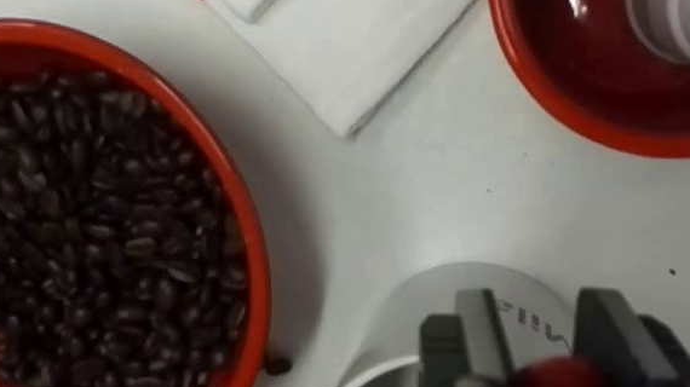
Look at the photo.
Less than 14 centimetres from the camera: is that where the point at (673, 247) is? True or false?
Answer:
false
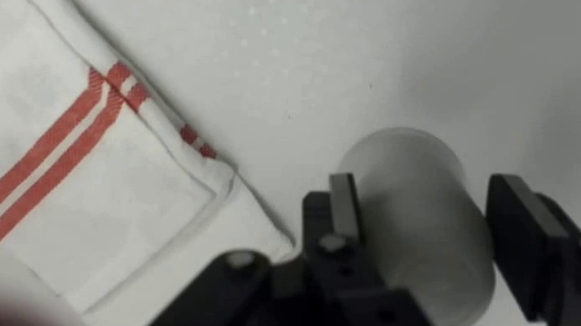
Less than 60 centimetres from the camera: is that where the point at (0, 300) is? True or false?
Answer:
true
